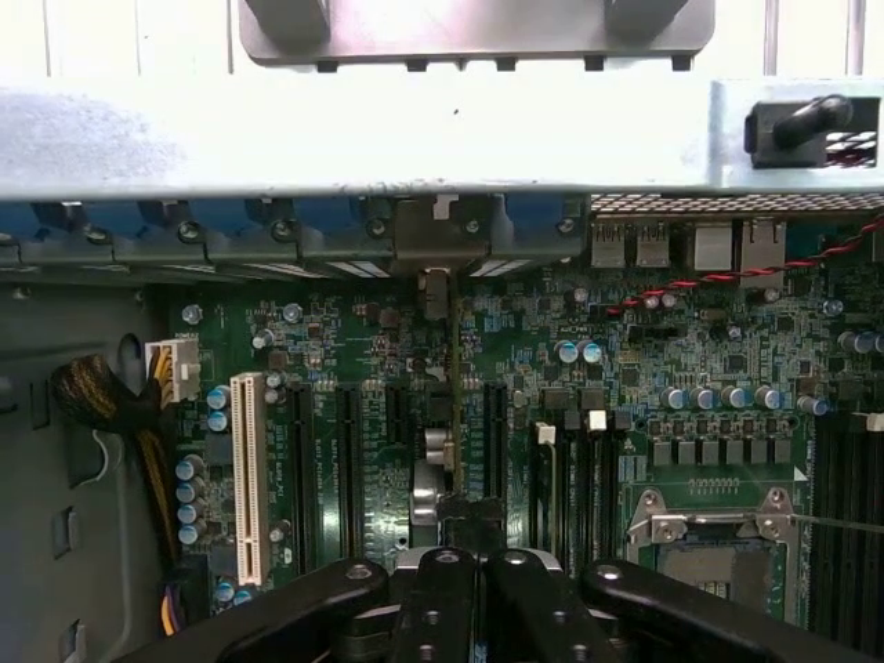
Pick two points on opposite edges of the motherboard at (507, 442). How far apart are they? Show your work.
Real size ≈ 27.6 cm
Opposite edges: (177, 442), (815, 442)
Size in pixels = 815 - 177 = 638 px
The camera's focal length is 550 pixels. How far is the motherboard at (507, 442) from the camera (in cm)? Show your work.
Depth = focal length · real size / size in pixels = 550 · 27.6 / 638 = 23.8 cm
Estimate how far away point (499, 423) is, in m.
0.226
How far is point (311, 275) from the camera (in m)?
0.204
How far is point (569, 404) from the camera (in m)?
0.230
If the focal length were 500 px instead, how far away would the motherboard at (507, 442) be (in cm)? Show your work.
Depth = focal length · real size / size in pixels = 500 · 27.6 / 638 = 21.6 cm
